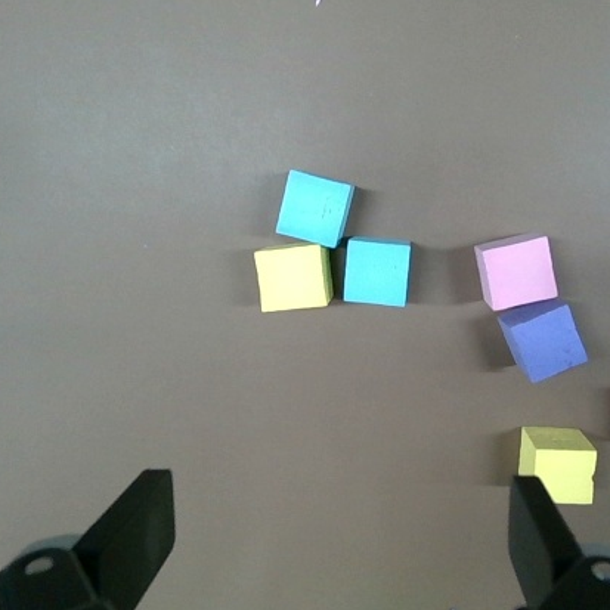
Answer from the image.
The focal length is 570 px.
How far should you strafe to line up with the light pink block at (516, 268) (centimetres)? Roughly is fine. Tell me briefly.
Best guess: 14 centimetres to the right.
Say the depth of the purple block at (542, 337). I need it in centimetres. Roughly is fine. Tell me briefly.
55 centimetres, roughly.
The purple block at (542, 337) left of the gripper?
no
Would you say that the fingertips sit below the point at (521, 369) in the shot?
Yes.
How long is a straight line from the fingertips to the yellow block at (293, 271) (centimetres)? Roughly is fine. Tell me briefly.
roughly 40 centimetres
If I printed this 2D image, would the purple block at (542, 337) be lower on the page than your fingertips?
No.
